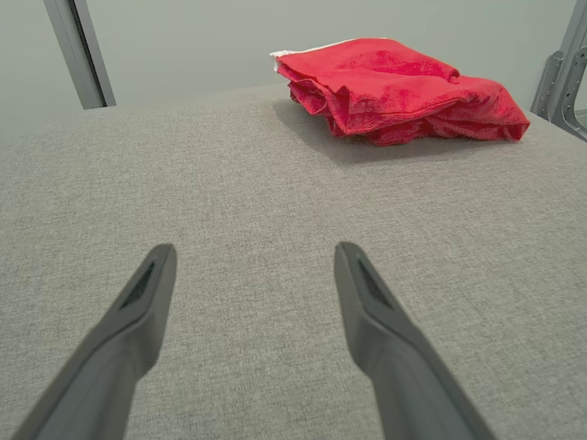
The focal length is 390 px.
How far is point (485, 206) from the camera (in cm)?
24.5
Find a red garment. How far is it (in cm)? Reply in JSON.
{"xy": [394, 98], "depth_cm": 26.3}
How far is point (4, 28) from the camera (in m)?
0.659
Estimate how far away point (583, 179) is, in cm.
26.8
